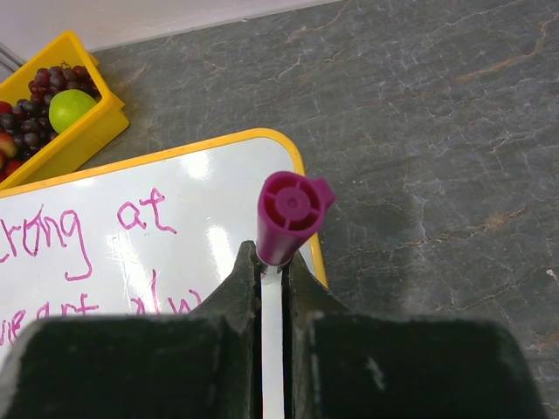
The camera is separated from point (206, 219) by 221 millimeters.
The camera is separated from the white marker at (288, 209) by 67 millimeters.
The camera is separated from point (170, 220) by 227 millimeters.
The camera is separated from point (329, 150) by 391 millimeters.
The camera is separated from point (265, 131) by 205 millimeters.
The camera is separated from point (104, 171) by 232 millimeters.
